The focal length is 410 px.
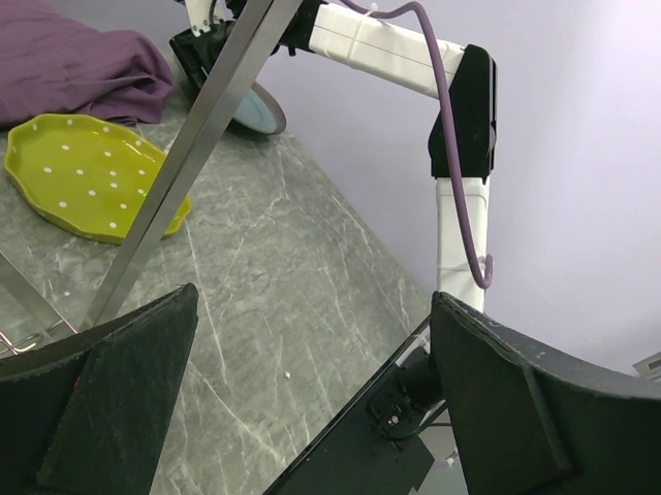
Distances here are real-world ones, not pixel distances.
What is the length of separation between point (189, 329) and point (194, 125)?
9.5cm

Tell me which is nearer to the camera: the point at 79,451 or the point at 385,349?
the point at 79,451

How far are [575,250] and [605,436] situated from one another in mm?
750

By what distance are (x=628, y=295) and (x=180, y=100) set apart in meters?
0.830

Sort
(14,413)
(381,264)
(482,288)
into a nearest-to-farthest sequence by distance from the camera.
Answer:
(14,413) → (482,288) → (381,264)

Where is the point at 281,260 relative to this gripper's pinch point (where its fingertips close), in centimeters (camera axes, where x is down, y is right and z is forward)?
(-0.2, -6.5, 45.3)

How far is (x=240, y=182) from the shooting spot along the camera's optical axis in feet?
2.164

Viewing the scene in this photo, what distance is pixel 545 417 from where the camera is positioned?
69mm

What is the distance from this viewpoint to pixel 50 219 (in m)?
0.398

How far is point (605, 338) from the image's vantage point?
2.291 ft

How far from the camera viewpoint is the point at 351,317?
2.048ft

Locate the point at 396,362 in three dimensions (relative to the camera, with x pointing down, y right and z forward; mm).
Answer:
(172, 102, 617)

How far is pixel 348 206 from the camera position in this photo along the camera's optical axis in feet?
2.821

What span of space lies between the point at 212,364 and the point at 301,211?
14.17 inches

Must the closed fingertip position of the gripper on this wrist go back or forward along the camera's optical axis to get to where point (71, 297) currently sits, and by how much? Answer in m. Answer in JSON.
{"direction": "forward", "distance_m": 0.225}

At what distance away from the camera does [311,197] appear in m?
0.779

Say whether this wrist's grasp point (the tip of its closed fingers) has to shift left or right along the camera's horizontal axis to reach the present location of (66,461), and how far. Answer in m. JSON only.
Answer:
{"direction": "left", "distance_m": 0.045}

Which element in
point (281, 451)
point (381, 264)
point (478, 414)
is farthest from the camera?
point (381, 264)

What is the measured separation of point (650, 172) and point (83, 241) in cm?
78.9

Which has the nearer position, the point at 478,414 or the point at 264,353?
the point at 478,414

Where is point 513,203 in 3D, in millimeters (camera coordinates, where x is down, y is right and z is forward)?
(-85, 335, 730)

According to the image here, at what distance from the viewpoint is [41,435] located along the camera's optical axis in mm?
70

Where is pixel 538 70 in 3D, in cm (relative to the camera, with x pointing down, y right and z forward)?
(-30.1, 35.0, 66.9)

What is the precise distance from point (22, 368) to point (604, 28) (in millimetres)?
808

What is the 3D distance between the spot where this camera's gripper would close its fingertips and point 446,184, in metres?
0.342

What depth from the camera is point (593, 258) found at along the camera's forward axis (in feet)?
2.242

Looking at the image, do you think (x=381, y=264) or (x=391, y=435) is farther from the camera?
(x=381, y=264)
